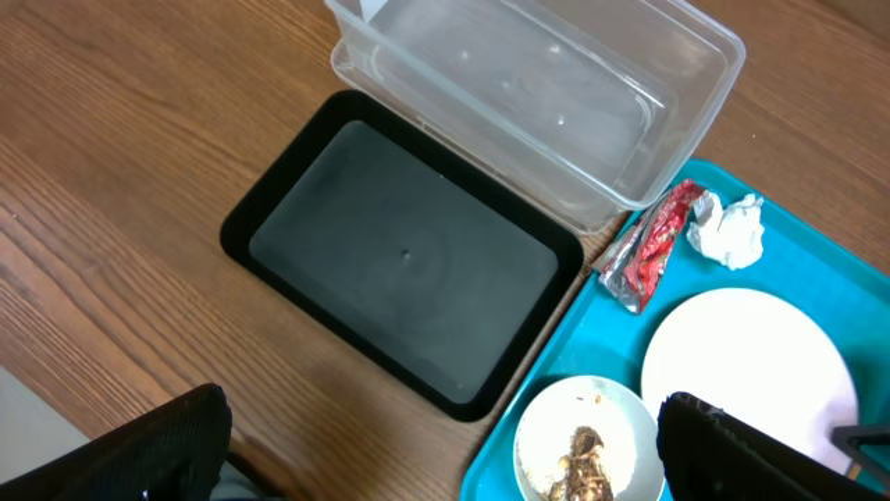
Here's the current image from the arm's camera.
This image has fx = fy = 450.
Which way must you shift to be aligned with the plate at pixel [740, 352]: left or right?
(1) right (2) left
1
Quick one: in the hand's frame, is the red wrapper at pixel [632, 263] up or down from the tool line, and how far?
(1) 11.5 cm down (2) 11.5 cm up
1
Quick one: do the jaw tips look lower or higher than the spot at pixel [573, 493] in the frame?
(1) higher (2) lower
1
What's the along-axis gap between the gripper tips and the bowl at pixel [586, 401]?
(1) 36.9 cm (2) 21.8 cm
2
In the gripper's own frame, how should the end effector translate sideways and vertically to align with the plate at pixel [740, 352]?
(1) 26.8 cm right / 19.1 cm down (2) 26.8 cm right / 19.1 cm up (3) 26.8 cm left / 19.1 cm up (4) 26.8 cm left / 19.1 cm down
1
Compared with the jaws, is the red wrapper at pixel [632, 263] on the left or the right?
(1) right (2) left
1
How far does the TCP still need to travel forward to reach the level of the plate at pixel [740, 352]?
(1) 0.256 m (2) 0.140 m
1
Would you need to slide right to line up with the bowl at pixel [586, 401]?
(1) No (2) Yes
2
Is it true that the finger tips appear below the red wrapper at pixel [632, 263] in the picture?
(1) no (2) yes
2
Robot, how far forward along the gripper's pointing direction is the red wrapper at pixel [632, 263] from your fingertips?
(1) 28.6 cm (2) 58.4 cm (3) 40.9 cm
1
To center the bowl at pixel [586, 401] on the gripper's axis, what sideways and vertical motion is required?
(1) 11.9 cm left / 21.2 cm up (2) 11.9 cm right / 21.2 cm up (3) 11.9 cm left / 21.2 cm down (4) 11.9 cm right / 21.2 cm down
4
